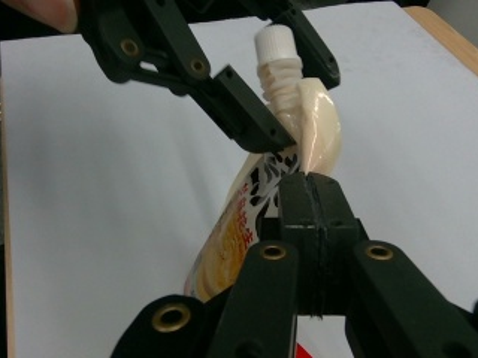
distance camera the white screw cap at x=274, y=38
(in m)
Approx. 0.117 m.
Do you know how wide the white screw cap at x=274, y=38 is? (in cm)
Approx. 1.5 cm.
